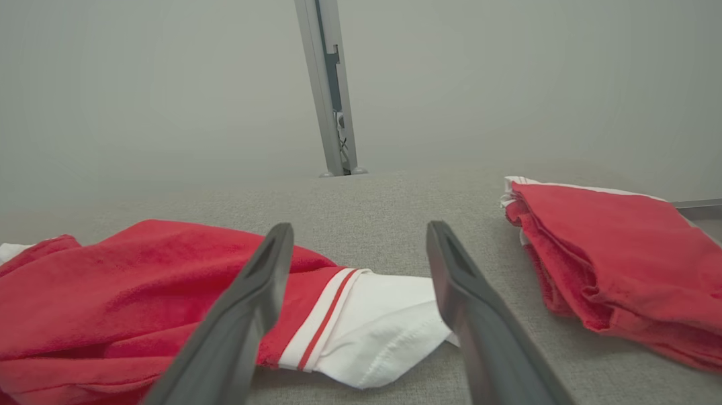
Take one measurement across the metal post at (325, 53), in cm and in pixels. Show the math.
Physical span ≈ 7.0 cm
Opposite edges: (305, 57), (341, 51)
Span in the image = √((341 − 305)² + (57 − 51)²) = 36 px
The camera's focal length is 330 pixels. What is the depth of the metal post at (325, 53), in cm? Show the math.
Distance = focal length × physical span ÷ span in the image = 330 × 7.0 ÷ 36 = 64.2 cm
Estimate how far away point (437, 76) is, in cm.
65.6
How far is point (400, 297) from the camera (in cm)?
20.3
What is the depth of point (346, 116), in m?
0.709
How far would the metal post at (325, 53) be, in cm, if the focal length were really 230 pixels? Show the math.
Distance = focal length × physical span ÷ span in the image = 230 × 7.0 ÷ 36 = 44.7 cm
